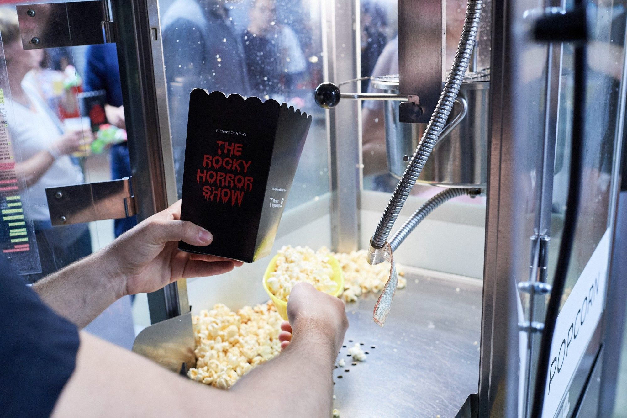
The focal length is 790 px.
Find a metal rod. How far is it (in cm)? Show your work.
Location: (374, 97)
Edge pixels: (339, 95), (408, 98)
Span in pixels = sqrt((408 - 339)^2 + (98 - 95)^2) = 69 px
Actual span: about 8.5 cm
Depth = focal length * actual span / span in pixels = 790 * 8.5 / 69 = 97.3 cm
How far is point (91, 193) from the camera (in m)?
1.065
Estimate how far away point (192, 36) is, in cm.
116.9
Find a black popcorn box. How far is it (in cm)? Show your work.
Location: (239, 170)
Edge pixels: (230, 258), (249, 97)
Span in pixels = sqrt((249 - 230)^2 + (258 - 97)^2) = 162 px
Actual span: about 18.5 cm
Depth = focal length * actual span / span in pixels = 790 * 18.5 / 162 = 90.2 cm
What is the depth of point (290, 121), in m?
0.888
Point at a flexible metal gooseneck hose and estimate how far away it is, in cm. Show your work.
Location: (426, 212)
Edge pixels: (390, 240), (478, 189)
Span in pixels = sqrt((478 - 390)^2 + (240 - 189)^2) = 102 px
Actual span: about 14.0 cm
Depth = focal length * actual span / span in pixels = 790 * 14.0 / 102 = 108.4 cm
